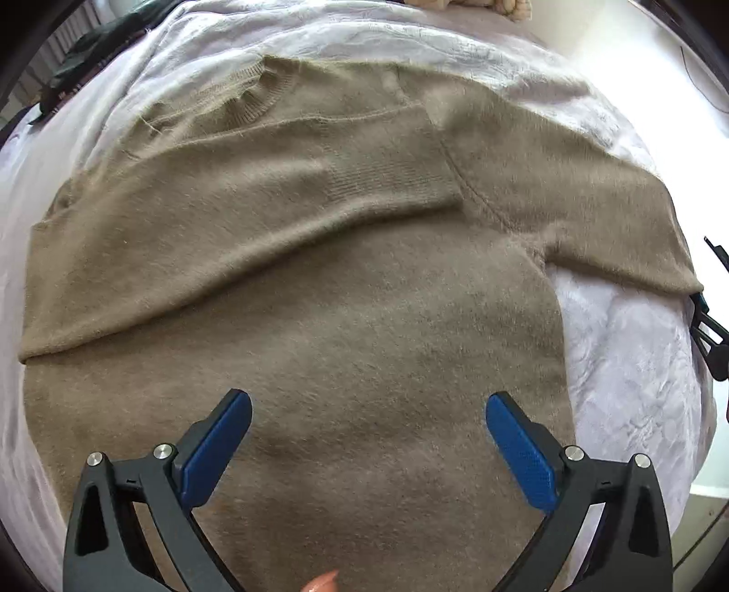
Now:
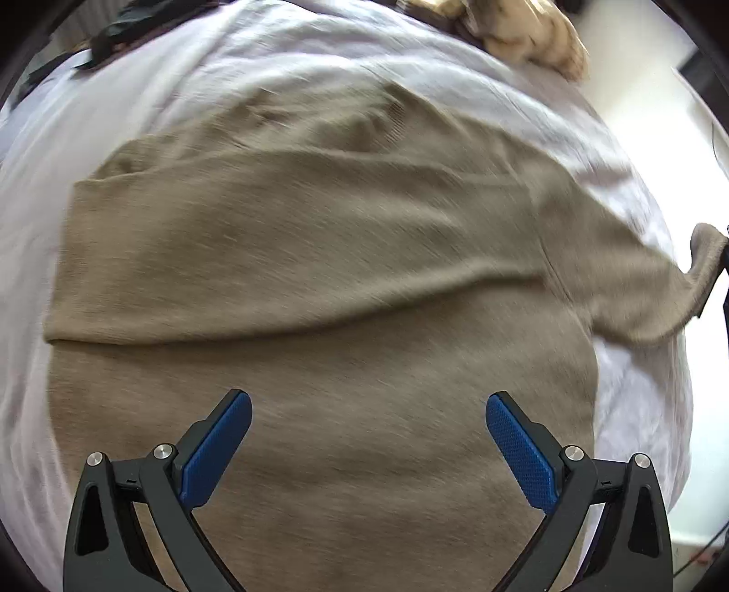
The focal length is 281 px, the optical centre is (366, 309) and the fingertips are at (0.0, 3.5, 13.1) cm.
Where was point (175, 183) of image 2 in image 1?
[92, 207]
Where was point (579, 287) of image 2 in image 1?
[522, 210]
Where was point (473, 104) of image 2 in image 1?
[364, 49]
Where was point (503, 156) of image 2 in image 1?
[395, 87]
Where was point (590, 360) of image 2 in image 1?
[550, 302]
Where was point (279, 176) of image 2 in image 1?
[159, 176]
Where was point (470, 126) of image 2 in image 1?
[355, 69]
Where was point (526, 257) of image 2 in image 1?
[429, 185]
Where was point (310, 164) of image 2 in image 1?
[183, 156]
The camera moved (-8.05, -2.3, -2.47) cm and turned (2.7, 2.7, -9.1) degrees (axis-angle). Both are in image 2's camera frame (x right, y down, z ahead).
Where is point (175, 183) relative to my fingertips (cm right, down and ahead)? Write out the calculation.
Same point in image 1: (92, 207)
Lens distortion: too large to triangulate
Estimated depth ≈ 15.7 cm
Right of the camera ≈ -14.2 cm
Down from the camera ≈ -9.3 cm
From the fingertips = (right, down, depth) - fingertips = (-14.2, -9.3, 15.7) - (0.0, 3.5, 13.1) = (-14.2, -12.8, 2.6) cm
Would closing now pinch that exact spot? no
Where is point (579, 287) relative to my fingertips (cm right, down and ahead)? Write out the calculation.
Same point in image 1: (522, 210)
Lens distortion: too large to triangulate
Estimated depth ≈ 19.2 cm
Right of the camera ≈ 18.5 cm
Down from the camera ≈ -1.9 cm
From the fingertips = (right, down, depth) - fingertips = (18.5, -1.9, 19.2) - (0.0, 3.5, 13.1) = (18.5, -5.4, 6.1) cm
Would closing now pinch that exact spot? no
